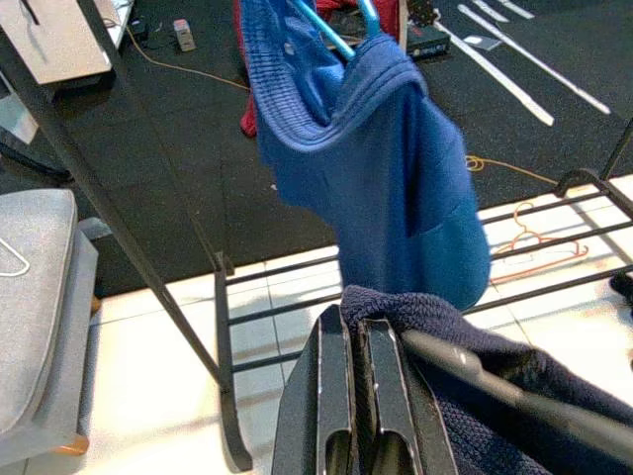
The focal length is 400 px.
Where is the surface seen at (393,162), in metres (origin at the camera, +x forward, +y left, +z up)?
(0.209, -0.037, 0.039)

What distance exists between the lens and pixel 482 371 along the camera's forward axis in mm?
84

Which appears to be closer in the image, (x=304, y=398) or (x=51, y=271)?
(x=304, y=398)

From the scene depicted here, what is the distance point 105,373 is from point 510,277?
98.0cm

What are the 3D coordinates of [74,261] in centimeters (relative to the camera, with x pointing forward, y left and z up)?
(81.2, 50.3, -5.0)

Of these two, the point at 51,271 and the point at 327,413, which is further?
the point at 51,271

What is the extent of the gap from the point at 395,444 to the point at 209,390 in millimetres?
892

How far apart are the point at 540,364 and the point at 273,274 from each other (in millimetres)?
960

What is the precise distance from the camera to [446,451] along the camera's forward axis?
6.5 centimetres

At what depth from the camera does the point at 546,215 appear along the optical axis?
1.104 m

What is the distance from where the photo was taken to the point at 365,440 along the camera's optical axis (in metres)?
0.068

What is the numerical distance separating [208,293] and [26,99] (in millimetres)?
754

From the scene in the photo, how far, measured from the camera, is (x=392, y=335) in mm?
83

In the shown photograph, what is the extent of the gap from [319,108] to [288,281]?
2.503 feet

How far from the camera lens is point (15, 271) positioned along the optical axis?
687mm

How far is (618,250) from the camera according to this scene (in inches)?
39.84

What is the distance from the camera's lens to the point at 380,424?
0.215ft

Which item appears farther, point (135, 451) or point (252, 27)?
point (135, 451)

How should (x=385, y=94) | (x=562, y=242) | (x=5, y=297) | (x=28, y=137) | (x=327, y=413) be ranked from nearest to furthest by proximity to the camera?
(x=327, y=413)
(x=385, y=94)
(x=5, y=297)
(x=562, y=242)
(x=28, y=137)

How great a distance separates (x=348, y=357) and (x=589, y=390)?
51mm

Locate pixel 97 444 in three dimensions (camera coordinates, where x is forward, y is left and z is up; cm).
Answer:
(81.1, 45.6, -42.1)

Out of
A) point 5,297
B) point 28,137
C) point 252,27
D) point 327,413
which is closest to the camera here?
point 327,413

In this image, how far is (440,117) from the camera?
197 millimetres
